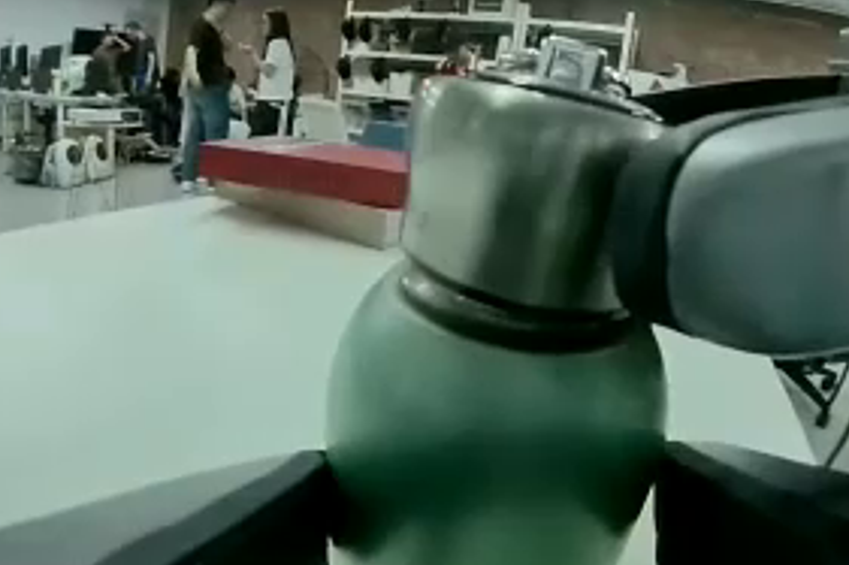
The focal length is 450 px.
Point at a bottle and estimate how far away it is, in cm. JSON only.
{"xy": [493, 379], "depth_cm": 7.7}
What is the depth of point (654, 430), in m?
0.088
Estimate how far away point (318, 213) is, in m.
0.426
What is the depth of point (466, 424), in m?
0.077
